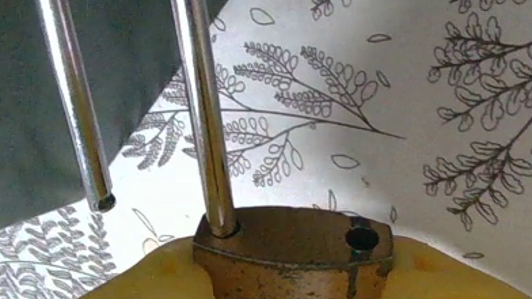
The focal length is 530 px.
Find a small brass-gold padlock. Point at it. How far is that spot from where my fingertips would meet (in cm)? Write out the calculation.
Where the fingertips would meet: pixel (294, 275), depth ~ 9.3 cm
Small brass-gold padlock: pixel (300, 273), depth ~ 8.0 cm
Forward = object depth - fingertip depth = 8.0 - 9.3 = -1.3 cm
Right of the fingertips ~ 0.1 cm
Down from the fingertips ~ -0.5 cm
Straight-line distance = sqrt(forward**2 + right**2 + down**2) = sqrt((-1.3)**2 + 0.1**2 + (-0.5)**2) = 1.4 cm
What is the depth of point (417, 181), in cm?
10.3
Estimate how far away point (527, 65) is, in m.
0.089
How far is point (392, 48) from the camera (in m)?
0.103
